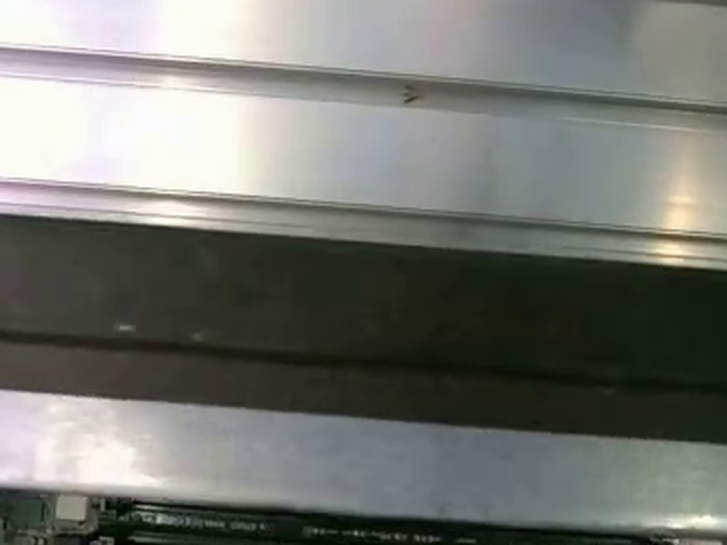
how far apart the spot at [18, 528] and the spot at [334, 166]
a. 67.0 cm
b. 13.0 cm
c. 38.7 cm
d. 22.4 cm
b
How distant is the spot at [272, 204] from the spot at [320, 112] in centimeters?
3.1 cm.
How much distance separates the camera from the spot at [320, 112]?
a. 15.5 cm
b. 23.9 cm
b
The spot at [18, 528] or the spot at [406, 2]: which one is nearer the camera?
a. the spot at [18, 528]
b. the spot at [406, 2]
a
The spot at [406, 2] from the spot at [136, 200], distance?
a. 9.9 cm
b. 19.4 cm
a
